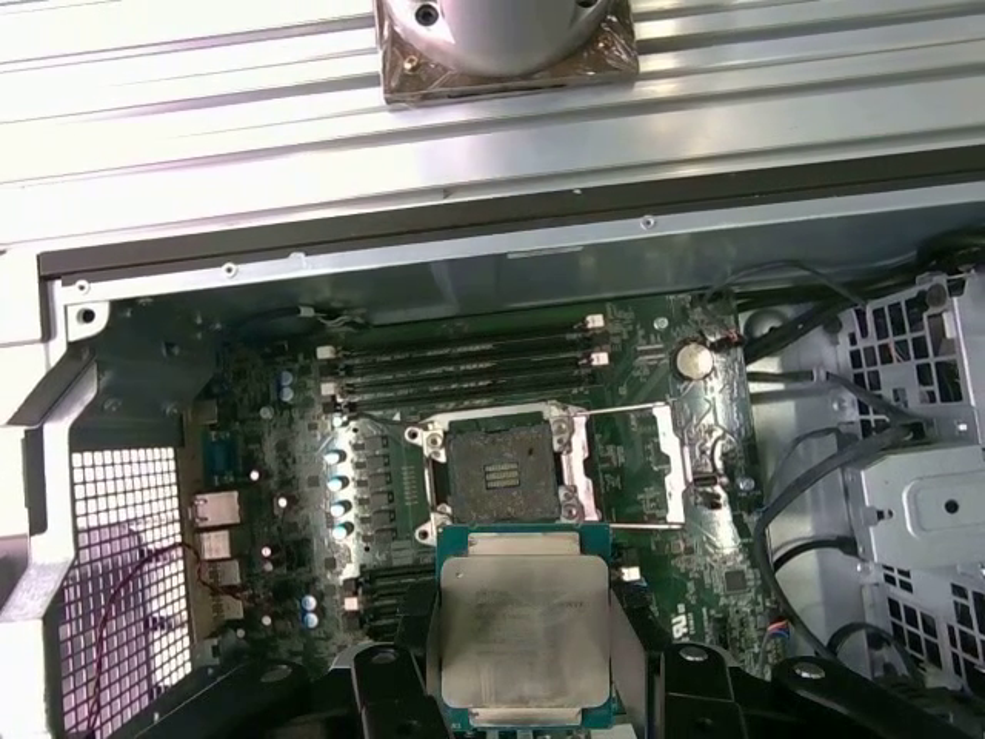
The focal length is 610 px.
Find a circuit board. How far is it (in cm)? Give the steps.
Position in the image: (305, 438)
Edge pixels: (242, 522), (757, 479)
Size in pixels = √((757 − 242)² + (522 − 479)²) = 517 px
Actual size ≈ 28.4 cm
Depth = focal length × actual size ÷ size in pixels = 610 × 28.4 ÷ 517 = 33.5 cm
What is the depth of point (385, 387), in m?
0.343
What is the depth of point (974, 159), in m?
0.197
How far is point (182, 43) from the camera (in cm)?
37.8
